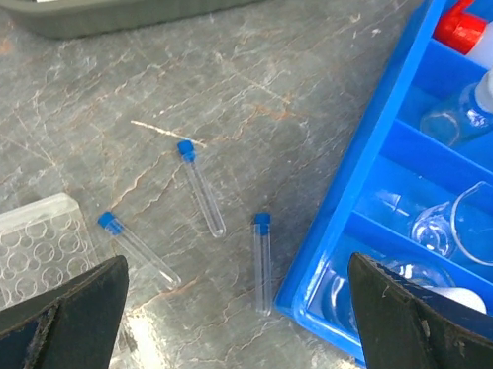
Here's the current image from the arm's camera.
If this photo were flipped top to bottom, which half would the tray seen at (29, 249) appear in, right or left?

left

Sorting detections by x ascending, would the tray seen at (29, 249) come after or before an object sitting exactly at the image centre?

before

